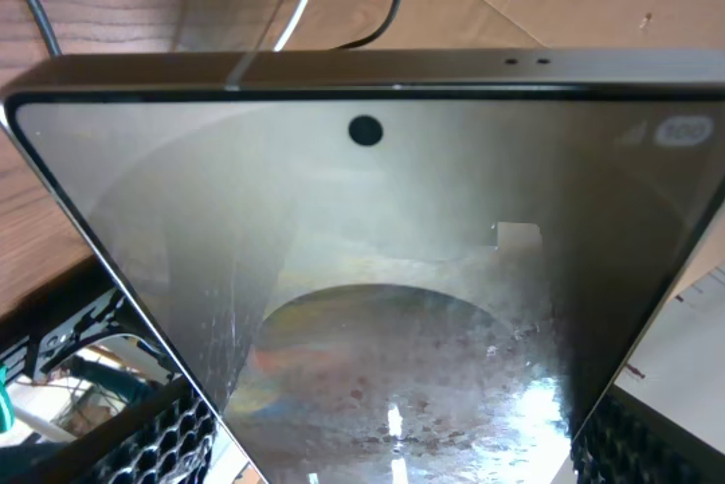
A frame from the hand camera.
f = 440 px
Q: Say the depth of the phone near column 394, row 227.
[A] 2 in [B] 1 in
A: [A]
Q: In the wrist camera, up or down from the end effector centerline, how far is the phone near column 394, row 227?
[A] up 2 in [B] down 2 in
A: [A]
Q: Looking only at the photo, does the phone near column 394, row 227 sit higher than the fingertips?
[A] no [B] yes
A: [B]
